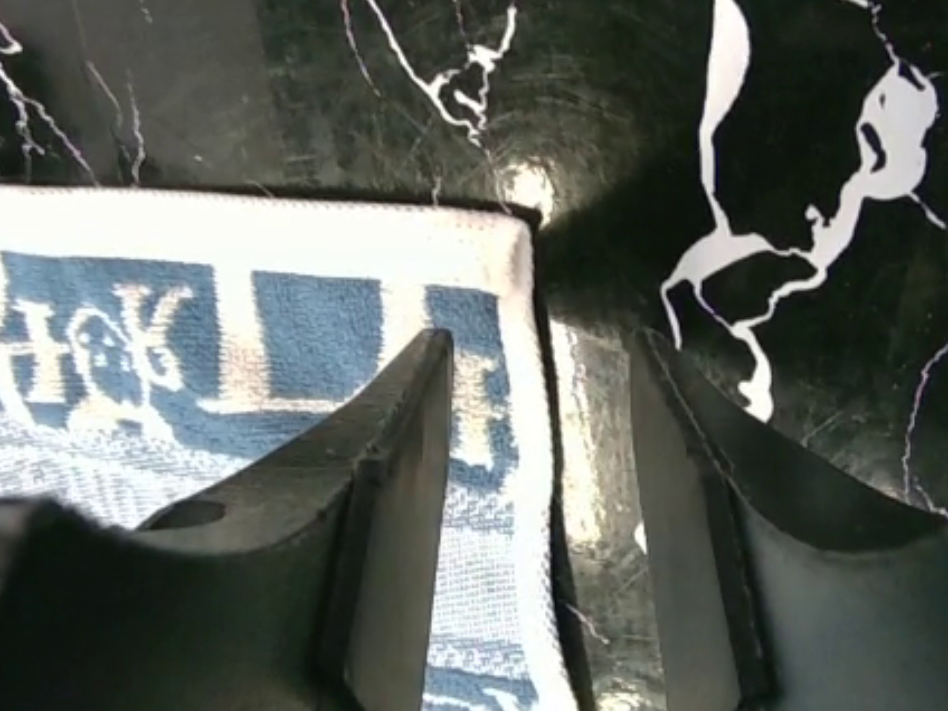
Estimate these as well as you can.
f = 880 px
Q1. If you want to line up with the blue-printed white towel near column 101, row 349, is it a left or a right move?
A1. Left

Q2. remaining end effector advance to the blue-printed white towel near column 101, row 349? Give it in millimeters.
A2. 30 millimeters

